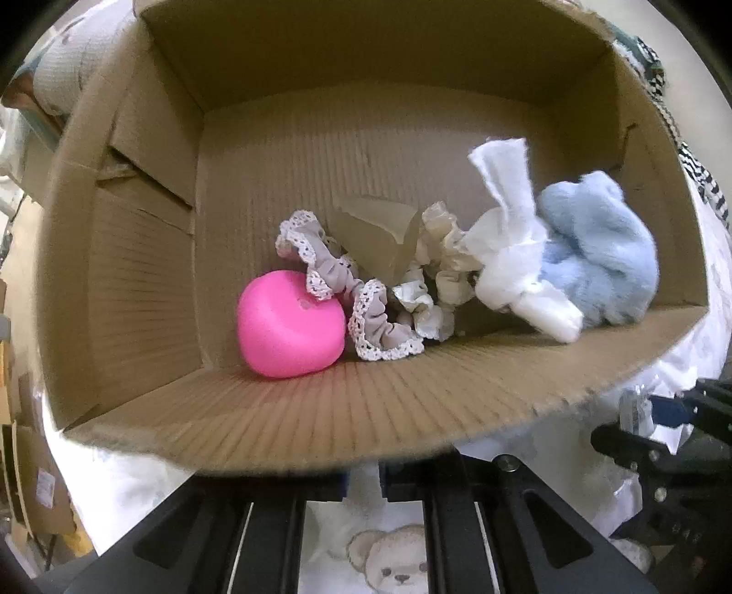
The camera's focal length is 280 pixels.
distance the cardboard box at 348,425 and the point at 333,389 0.026 meters
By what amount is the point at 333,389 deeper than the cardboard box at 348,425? 0.026 meters
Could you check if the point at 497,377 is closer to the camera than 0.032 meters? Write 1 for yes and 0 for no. 0
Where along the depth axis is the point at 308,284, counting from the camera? 0.104 meters
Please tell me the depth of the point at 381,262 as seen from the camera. 0.118 meters
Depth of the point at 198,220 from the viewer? 0.139 meters
